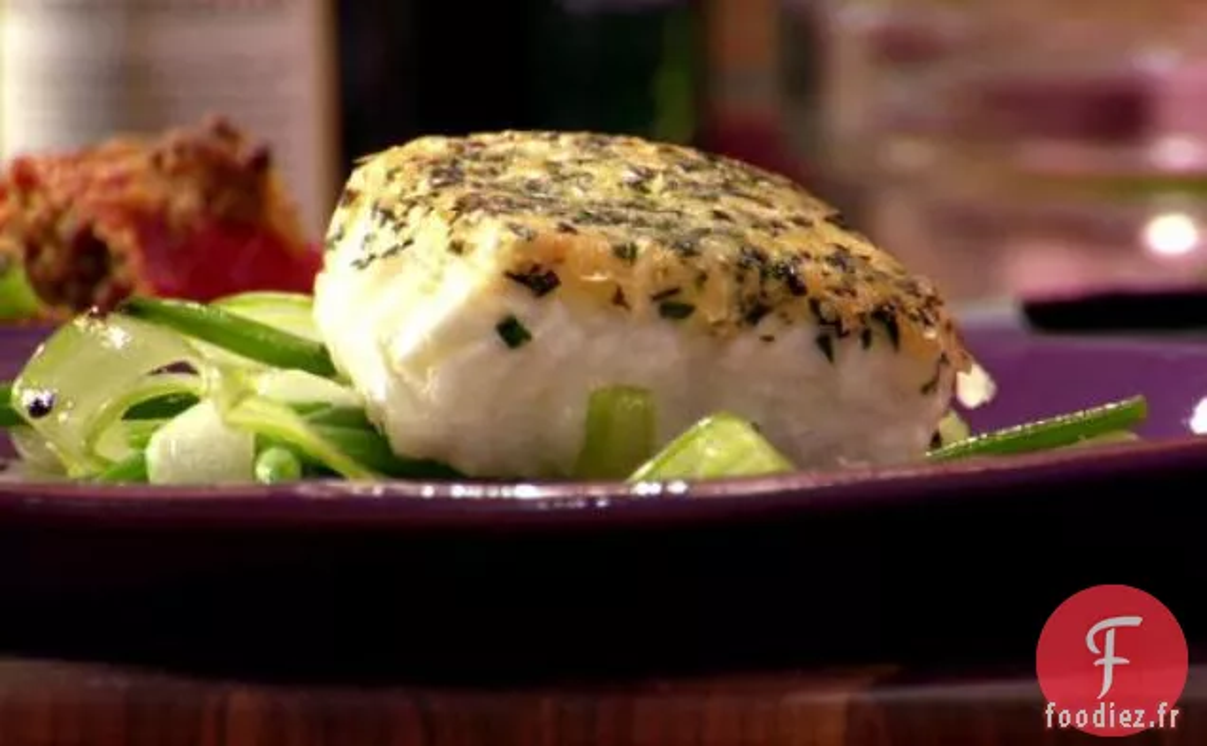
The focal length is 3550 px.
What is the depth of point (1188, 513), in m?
0.494
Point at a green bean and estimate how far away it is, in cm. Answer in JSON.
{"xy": [1050, 431], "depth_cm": 56.4}
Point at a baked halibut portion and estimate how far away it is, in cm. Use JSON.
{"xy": [617, 302], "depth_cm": 53.5}
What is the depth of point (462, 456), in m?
0.537
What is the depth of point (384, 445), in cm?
54.9
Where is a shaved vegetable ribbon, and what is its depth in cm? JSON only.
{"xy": [93, 382], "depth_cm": 56.4}
